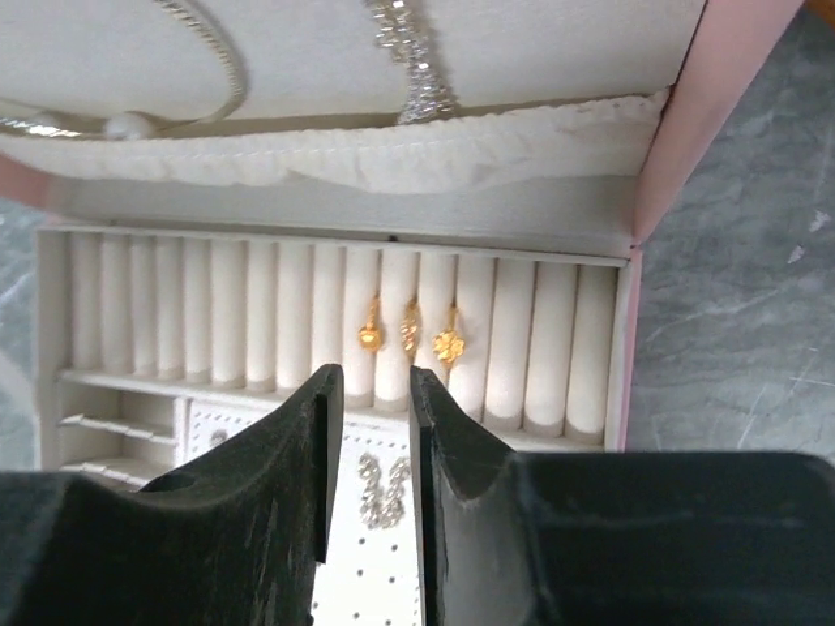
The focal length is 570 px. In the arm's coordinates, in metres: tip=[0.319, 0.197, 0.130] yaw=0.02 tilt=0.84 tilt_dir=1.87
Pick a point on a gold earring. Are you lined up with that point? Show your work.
Gold earring: pixel (369, 338)
Going straight down, the gripper lands at: (426, 353)
Gap right in the image ≈ -0.020 m
Gap up in the image ≈ 0.004 m
Image right, in the arm's axes = (cos(yaw), sin(yaw)) = (cos(0.02), sin(0.02)) = (1.000, 0.020)
Image up, in the arm's axes = (-sin(yaw), cos(yaw)) = (-0.020, 1.000)
Move = gap right × image right + gap up × image up = -0.020 × (1.000, 0.020) + 0.004 × (-0.020, 1.000) = (-0.020, 0.004) m
New position = tip + move = (0.319, 0.197) + (-0.020, 0.004) = (0.299, 0.201) m
Length of the move = √((-0.020)² + 0.004²) = 0.02040 m
Lined up (within 0.02 m)? 0.02040 ≥ 0.02, so no
